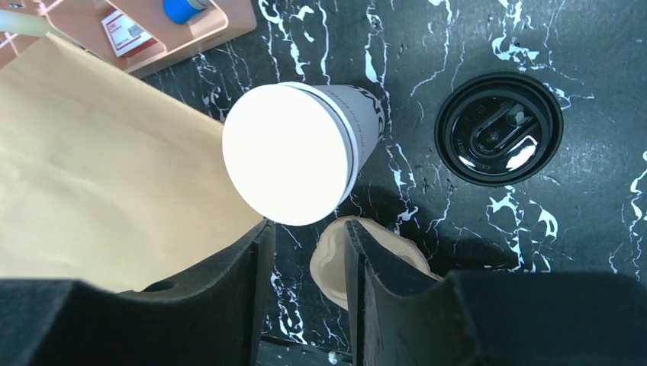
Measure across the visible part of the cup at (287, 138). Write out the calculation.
True span ≈ 8.7 cm
Edges: (232, 109), (357, 175)
Apparent span = √((357 - 232)² + (175 - 109)²) = 141 px
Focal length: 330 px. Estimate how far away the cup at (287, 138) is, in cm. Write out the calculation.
Depth = focal length · true span / apparent span = 330 · 8.7 / 141 = 20.4 cm
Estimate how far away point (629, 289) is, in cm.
3.3
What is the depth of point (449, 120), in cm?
25.3
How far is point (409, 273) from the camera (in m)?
0.085
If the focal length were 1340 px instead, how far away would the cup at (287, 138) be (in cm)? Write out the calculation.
Depth = focal length · true span / apparent span = 1340 · 8.7 / 141 = 82.7 cm
